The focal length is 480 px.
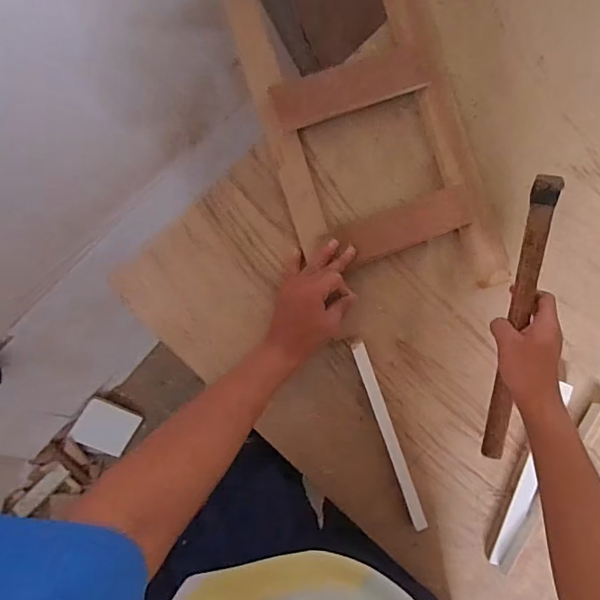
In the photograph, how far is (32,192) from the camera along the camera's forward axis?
1.041 metres

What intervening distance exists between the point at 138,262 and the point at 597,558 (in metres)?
0.565

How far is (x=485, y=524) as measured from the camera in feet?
1.998

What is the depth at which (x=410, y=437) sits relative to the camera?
61.9cm

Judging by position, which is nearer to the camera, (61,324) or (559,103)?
(559,103)

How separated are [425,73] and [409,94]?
3.6cm

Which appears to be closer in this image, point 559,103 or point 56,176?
point 559,103

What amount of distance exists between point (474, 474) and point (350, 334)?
24.9cm

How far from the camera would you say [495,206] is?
58.6 centimetres

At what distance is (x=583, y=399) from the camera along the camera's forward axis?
0.598m

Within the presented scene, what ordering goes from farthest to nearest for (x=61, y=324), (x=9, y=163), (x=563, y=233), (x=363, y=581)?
1. (x=61, y=324)
2. (x=9, y=163)
3. (x=563, y=233)
4. (x=363, y=581)

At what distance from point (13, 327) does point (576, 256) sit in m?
1.071

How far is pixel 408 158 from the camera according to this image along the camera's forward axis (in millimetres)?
596

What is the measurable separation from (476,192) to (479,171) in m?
0.028

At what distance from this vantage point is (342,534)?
2.023 feet

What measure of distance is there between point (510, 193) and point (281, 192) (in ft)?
0.965

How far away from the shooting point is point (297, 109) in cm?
59.8

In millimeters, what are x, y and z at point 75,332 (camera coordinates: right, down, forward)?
(-510, 74, 1206)

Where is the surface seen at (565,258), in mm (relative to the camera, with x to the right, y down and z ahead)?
(355, -56, 590)

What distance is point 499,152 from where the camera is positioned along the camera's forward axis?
0.591 meters

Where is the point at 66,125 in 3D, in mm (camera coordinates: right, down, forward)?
(-461, -357, 1046)

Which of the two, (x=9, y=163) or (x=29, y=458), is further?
(x=29, y=458)

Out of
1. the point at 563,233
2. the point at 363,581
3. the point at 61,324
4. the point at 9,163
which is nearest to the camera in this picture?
the point at 363,581
